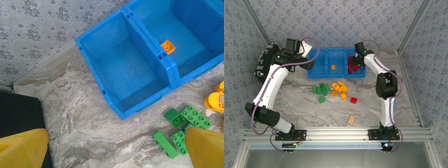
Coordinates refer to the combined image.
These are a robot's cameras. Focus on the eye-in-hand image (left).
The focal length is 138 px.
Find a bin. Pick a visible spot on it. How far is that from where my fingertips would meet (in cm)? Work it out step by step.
Where the fingertips would meet: at (115, 135), depth ≈ 9.3 cm
Bin: at (119, 70), depth ≈ 42.6 cm
Forward = object depth - fingertip depth = 42.6 - 9.3 = 33.3 cm
Right of the fingertips ≈ 1.6 cm
Down from the fingertips ≈ -7.8 cm
Total distance = √(forward² + right² + down²) = √(33.3² + 1.6² + (-7.8)²) = 34.2 cm
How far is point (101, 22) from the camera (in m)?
0.361
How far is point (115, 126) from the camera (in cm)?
38.9
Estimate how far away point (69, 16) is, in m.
0.437
